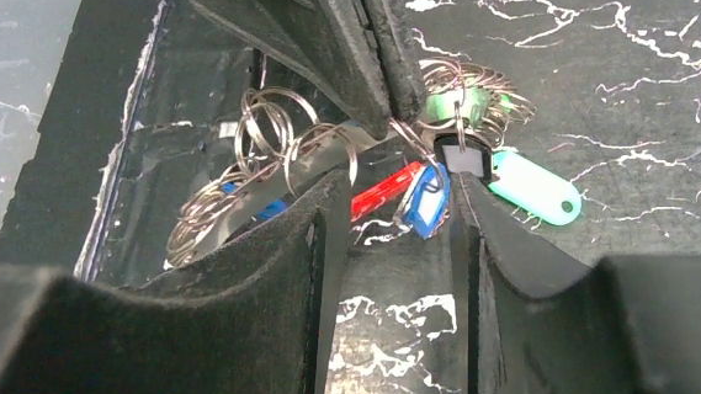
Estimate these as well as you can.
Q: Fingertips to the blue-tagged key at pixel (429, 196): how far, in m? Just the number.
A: 0.012
